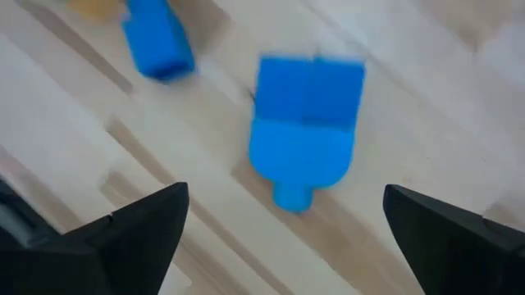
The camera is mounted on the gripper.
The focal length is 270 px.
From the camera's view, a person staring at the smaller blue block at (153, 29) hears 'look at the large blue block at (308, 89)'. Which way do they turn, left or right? Right
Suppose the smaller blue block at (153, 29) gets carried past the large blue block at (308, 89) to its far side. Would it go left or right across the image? Right
